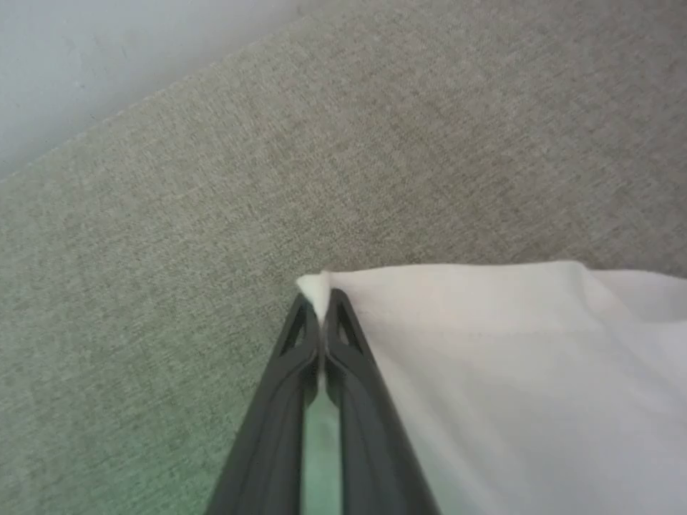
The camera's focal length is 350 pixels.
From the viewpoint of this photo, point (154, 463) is 96 mm away.
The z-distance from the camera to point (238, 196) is 118 mm.
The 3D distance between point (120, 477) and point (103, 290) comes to 55 mm.
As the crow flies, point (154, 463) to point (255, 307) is 50 mm.
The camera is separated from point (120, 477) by 96 mm.
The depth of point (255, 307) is 107 mm.
